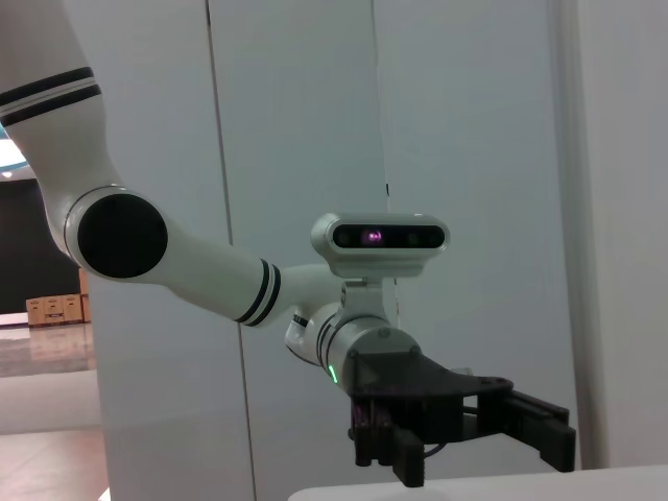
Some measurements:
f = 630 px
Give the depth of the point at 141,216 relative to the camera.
0.47 m
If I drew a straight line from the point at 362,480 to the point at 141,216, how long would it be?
1.22 m
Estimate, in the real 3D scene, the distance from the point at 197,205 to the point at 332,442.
0.68 m
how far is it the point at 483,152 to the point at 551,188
0.17 m
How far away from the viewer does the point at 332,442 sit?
1.53 m
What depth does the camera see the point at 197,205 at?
1.60 m
